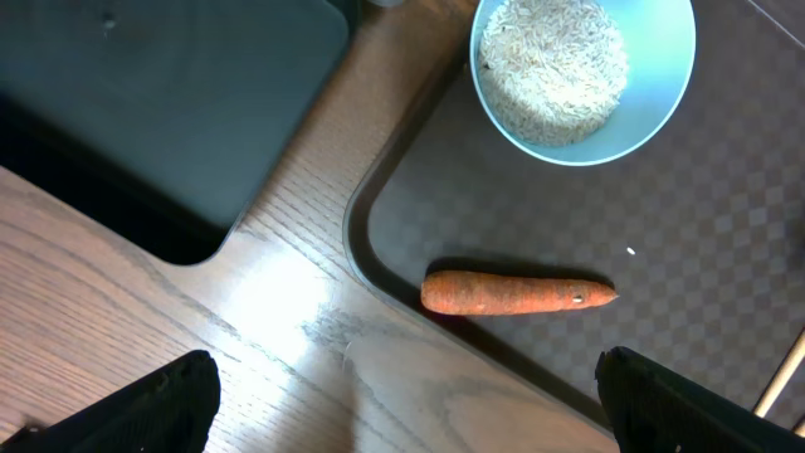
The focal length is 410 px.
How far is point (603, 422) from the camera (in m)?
0.300
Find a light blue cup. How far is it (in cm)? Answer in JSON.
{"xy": [655, 20], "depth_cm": 22.6}
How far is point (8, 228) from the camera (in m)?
0.262
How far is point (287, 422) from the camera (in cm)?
29.5
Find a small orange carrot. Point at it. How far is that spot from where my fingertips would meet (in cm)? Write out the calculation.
Where the fingertips would meet: at (401, 371), depth ≈ 9.5 cm
Small orange carrot: at (459, 293), depth ≈ 25.1 cm
Ahead = object depth − fingertip depth = 25.1 − 9.5 = 15.6 cm
Right of the fingertips ≈ 3.4 cm
Down from the fingertips ≈ 0.7 cm
Total distance = √(ahead² + right² + down²) = √(15.6² + 3.4² + 0.7²) = 16.0 cm
